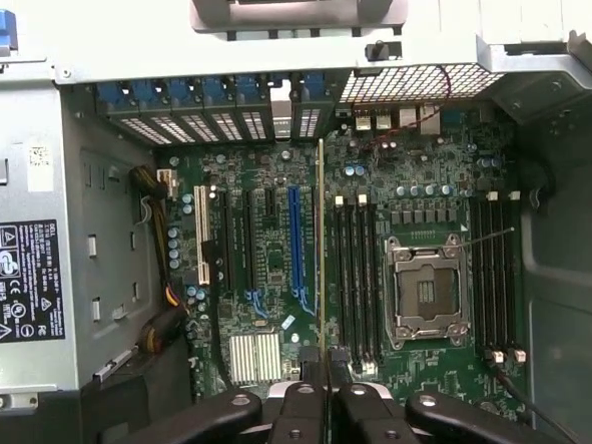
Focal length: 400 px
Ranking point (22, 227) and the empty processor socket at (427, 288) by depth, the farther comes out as the empty processor socket at (427, 288).
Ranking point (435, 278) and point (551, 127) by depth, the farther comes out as point (435, 278).
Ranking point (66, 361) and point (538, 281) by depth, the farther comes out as point (538, 281).
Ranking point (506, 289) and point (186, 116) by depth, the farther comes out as point (506, 289).
